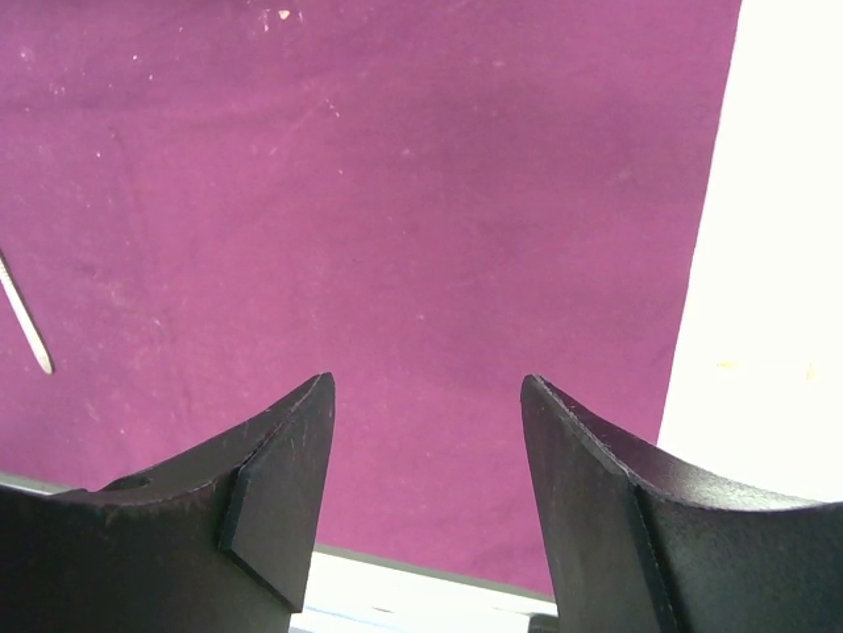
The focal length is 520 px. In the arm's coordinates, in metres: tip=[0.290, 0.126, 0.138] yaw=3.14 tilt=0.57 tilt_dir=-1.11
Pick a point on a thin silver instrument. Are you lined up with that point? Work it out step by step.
Thin silver instrument: pixel (21, 313)
Going straight down, the gripper lands at: (497, 272)
Gap right in the picture: about -0.337 m
Gap up in the picture: about -0.054 m
Picture right, in the arm's axes = (cos(yaw), sin(yaw)) = (cos(3.14), sin(3.14)) = (-1.000, 0.002)
Picture up, in the arm's axes = (-sin(yaw), cos(yaw)) = (-0.002, -1.000)
Move = gap right * picture right + gap up * picture up = -0.337 * (-1.000, 0.002) + (-0.054) * (-0.002, -1.000) = (0.337, 0.053) m
Target = tip + move = (0.290, 0.126) + (0.337, 0.053) = (0.627, 0.179) m
Distance to move = sqrt(0.337^2 + 0.053^2) = 0.341 m
Lined up (within 0.02 m)? 0.341 >= 0.02, so no
